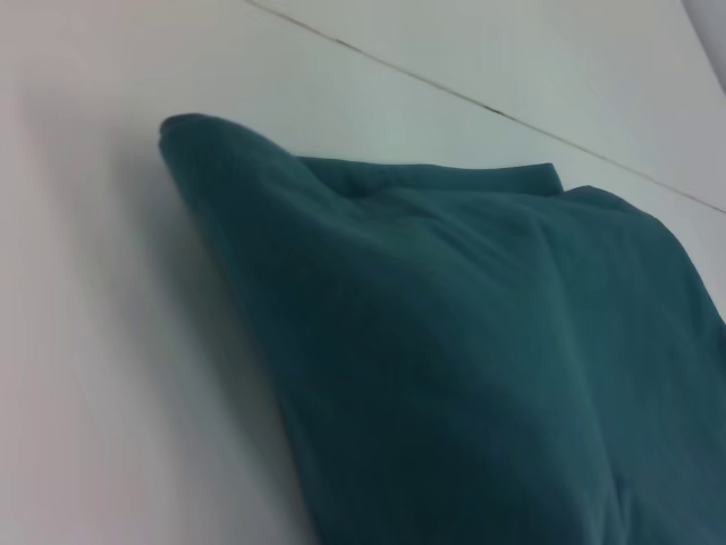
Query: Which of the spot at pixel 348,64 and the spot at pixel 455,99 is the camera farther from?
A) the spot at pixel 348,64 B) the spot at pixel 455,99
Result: B
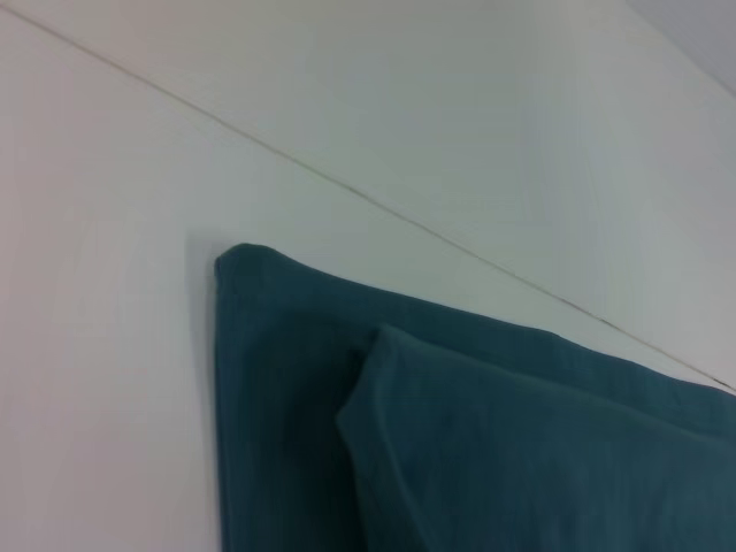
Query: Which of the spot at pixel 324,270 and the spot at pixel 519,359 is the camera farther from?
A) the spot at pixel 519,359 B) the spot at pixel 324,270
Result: A
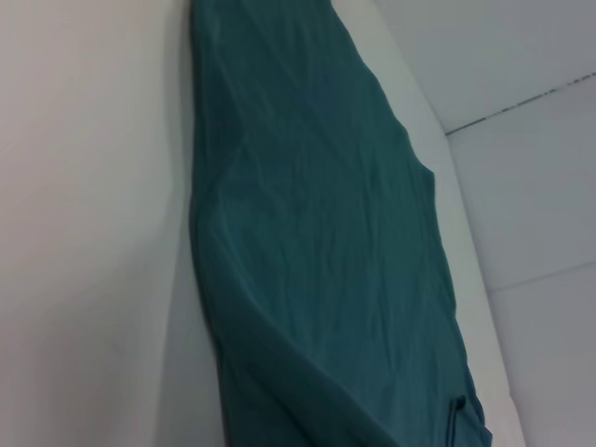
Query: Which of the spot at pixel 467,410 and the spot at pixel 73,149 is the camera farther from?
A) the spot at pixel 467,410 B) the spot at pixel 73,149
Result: A
